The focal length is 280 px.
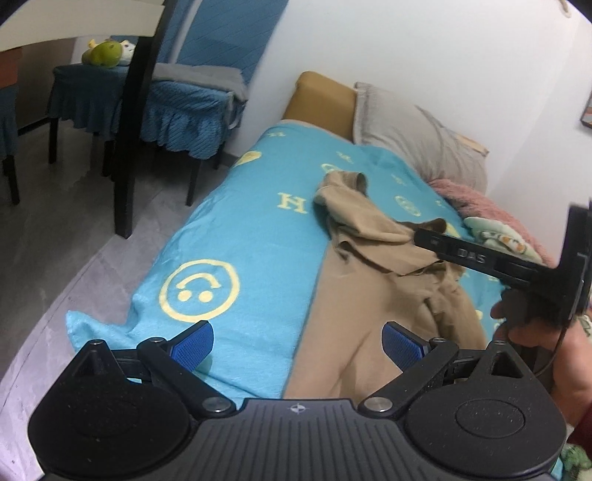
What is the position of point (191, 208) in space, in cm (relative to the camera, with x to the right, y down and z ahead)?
(-37.7, -18.1, 91.9)

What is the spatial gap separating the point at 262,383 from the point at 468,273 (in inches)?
20.60

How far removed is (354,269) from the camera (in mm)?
302

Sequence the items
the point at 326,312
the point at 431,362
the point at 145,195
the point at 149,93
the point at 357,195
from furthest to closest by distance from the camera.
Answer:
the point at 145,195
the point at 149,93
the point at 357,195
the point at 326,312
the point at 431,362

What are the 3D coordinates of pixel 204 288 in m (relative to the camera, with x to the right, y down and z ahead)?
(-0.083, 0.026, 0.235)

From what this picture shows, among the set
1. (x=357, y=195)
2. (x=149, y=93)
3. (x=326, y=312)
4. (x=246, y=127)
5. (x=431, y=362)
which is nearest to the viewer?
(x=431, y=362)

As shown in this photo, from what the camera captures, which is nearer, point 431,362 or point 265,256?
point 431,362

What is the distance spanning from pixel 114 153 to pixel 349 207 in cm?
59.2

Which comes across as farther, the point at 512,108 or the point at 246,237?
the point at 512,108

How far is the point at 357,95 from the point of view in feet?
2.879

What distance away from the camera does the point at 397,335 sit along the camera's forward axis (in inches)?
4.73

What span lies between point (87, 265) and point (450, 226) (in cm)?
102.4

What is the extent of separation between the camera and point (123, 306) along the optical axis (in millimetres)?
560

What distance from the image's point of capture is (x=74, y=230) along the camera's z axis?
632mm

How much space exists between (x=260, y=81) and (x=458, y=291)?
3.538ft

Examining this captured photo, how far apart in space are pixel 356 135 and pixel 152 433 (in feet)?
3.202

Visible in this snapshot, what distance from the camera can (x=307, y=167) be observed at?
0.533m

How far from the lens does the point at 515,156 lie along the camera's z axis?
39.79 inches

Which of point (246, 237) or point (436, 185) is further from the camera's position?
point (436, 185)

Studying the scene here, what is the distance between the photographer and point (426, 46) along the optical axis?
0.798m

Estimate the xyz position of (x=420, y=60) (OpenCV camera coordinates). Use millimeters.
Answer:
(508, -824, 843)

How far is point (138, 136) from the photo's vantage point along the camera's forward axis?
537 mm

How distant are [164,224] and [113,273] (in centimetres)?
26.1
